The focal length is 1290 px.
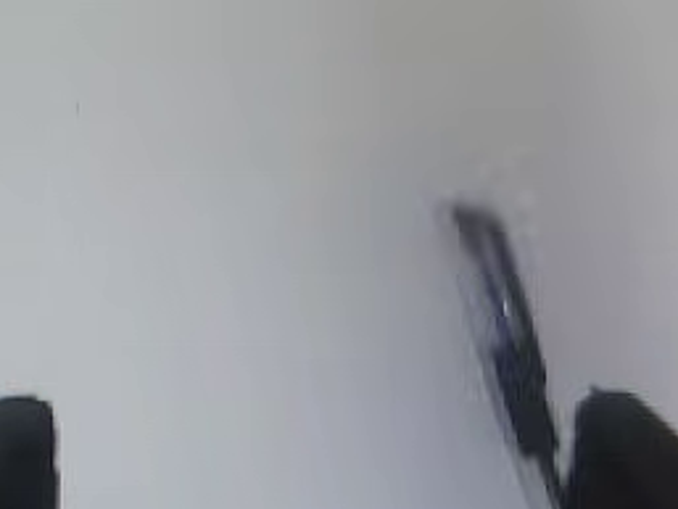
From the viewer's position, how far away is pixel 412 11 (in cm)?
34.5

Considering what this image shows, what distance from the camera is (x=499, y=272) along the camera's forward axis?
34.0cm

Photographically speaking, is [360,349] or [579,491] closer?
[579,491]

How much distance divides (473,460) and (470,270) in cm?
5.0

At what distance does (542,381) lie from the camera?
0.344 metres

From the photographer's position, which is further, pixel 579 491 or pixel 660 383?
pixel 660 383

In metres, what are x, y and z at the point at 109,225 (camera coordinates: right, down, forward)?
(-0.060, -0.008, 0.335)

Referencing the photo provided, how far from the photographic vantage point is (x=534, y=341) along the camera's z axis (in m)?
0.345

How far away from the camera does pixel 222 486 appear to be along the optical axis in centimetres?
33.9

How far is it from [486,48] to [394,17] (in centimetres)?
2.6

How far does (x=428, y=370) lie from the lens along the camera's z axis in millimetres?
346

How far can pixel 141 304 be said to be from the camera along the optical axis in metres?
0.336

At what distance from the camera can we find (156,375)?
1.106ft

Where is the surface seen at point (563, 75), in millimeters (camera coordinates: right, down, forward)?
(60, -48, 350)

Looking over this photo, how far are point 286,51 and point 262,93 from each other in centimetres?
1.3

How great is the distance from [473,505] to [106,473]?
0.313 feet

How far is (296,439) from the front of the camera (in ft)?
1.121

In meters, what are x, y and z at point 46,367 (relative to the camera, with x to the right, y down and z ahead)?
(-0.075, 0.029, 0.334)
